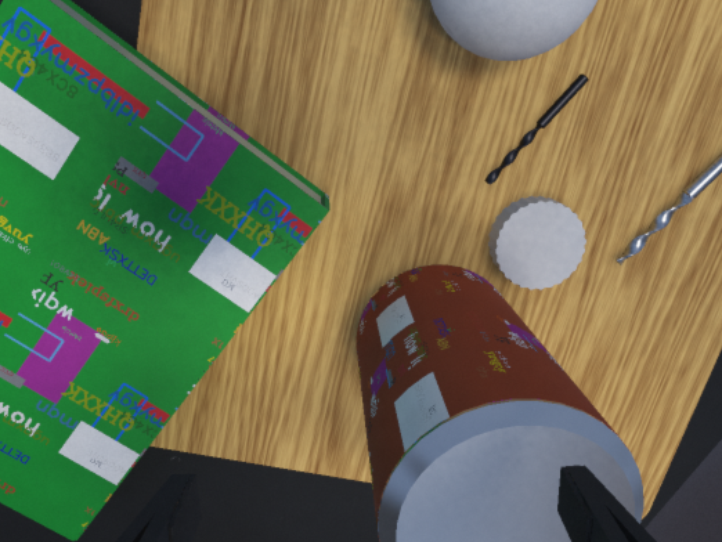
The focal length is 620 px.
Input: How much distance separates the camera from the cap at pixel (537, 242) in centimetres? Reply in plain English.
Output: The depth of the cap at pixel (537, 242) is 24.2 cm.
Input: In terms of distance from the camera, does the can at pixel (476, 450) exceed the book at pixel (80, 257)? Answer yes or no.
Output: No
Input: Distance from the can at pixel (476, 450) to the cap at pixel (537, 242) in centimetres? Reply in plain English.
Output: The real-world distance between the cap at pixel (537, 242) and the can at pixel (476, 450) is approximately 12.2 cm.
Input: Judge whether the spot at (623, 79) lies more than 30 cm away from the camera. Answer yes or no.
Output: No
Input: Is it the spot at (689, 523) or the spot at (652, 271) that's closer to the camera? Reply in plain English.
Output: The spot at (689, 523) and the spot at (652, 271) differ in depth, and the closer of them is the spot at (652, 271).
